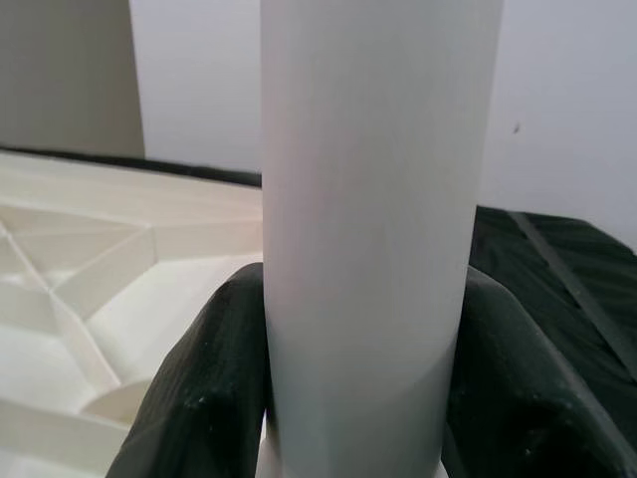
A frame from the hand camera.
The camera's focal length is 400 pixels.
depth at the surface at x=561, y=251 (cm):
39.5
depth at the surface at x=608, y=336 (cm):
26.5
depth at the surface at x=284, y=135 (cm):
6.0
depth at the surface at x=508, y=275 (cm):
34.0
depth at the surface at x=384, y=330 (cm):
6.0
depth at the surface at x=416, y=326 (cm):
6.1
